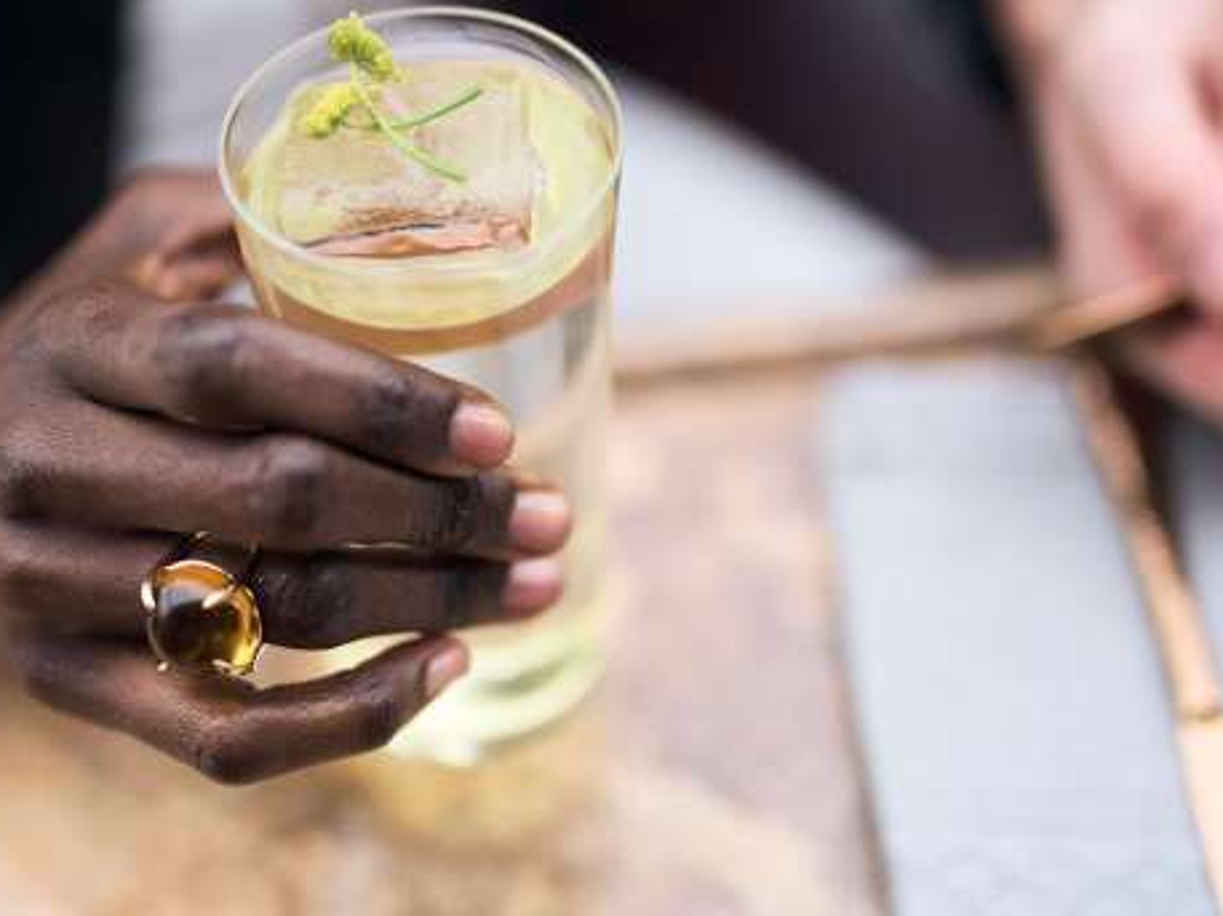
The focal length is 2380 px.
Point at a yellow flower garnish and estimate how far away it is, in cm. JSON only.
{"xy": [367, 94], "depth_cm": 40.1}
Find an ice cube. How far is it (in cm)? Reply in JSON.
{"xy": [407, 190], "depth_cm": 40.4}
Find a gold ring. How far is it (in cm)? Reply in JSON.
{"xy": [204, 610], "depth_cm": 40.1}
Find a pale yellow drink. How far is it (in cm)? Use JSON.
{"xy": [463, 292], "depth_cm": 40.0}
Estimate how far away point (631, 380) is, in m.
0.558
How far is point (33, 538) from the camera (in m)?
0.422
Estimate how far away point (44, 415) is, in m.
0.415
